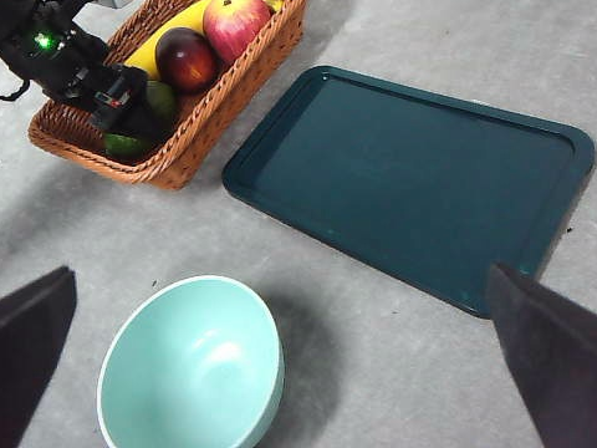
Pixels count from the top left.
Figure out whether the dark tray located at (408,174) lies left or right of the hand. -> Right
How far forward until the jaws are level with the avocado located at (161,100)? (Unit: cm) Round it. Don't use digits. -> Forty centimetres
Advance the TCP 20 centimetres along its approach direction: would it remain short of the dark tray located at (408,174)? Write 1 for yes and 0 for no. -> 1
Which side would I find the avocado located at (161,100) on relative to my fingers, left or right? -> Left
